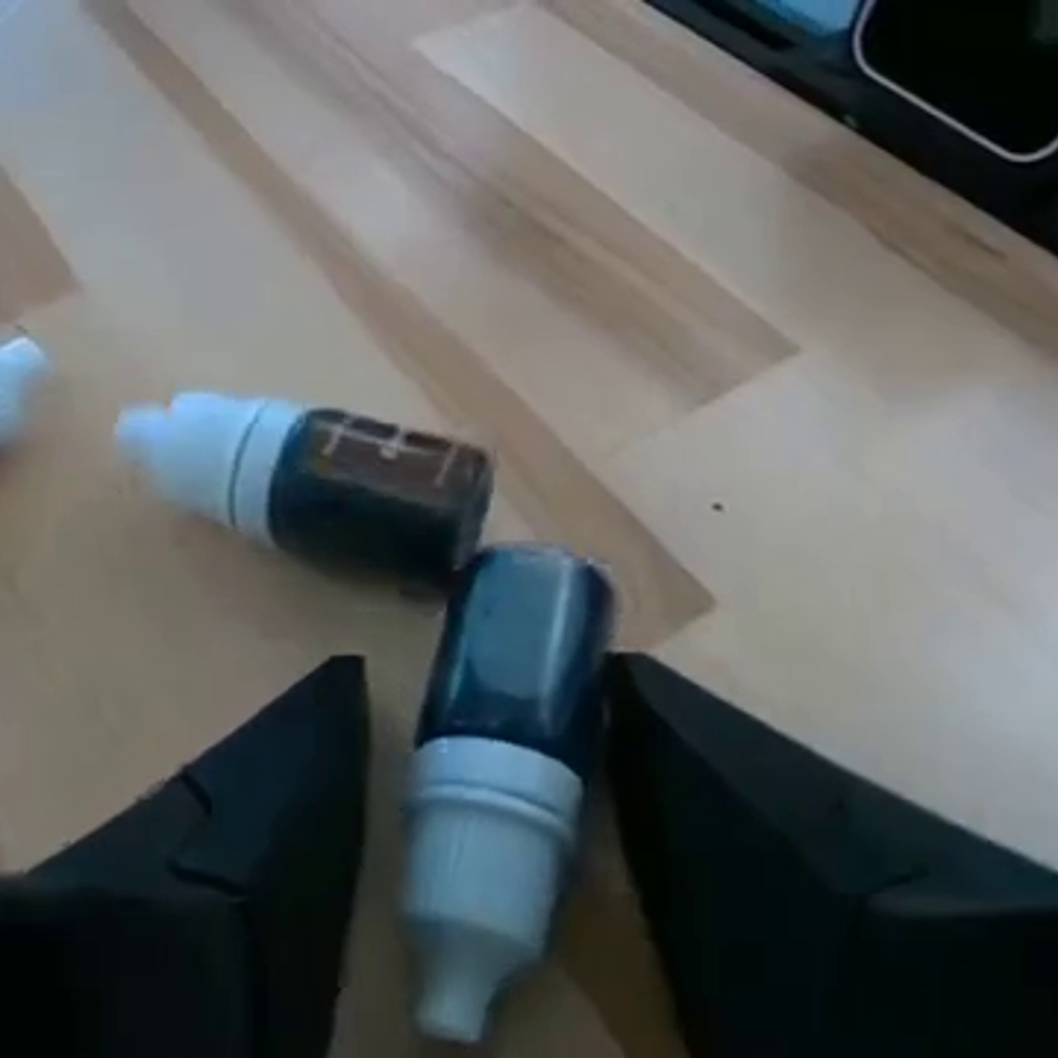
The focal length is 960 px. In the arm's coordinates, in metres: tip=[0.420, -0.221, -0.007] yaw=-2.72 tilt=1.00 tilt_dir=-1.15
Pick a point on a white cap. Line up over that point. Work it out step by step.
White cap: pixel (495, 803)
Where the gripper would land: (493, 705)
Offset right in the image: about -0.003 m
Offset up in the image: about -0.021 m
Image right, in the arm's axes = (cos(yaw), sin(yaw)) = (cos(-2.72), sin(-2.72)) = (-0.912, -0.409)
Image up, in the arm's axes = (-sin(yaw), cos(yaw)) = (0.409, -0.912)
Move = offset right * image right + offset up * image up = -0.003 * (-0.912, -0.409) + (-0.021) * (0.409, -0.912) = (-0.006, 0.020) m
New position = tip + move = (0.420, -0.221) + (-0.006, 0.020) = (0.414, -0.201) m
Length of the move = sqrt((-0.006)^2 + 0.020^2) = 0.021 m
Already lined up (within 0.02 m)? 0.021 >= 0.02, so no
